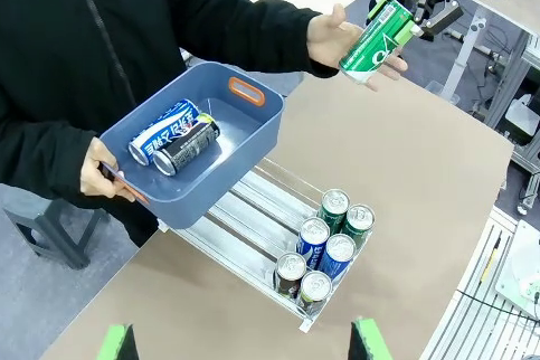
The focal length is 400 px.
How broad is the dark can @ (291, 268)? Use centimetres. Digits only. 4.5
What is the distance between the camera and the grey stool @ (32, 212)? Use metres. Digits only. 1.431
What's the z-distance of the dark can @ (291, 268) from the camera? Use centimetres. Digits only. 67.1
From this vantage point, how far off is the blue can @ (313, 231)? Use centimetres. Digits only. 68.4
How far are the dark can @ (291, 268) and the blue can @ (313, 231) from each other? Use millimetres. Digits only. 74
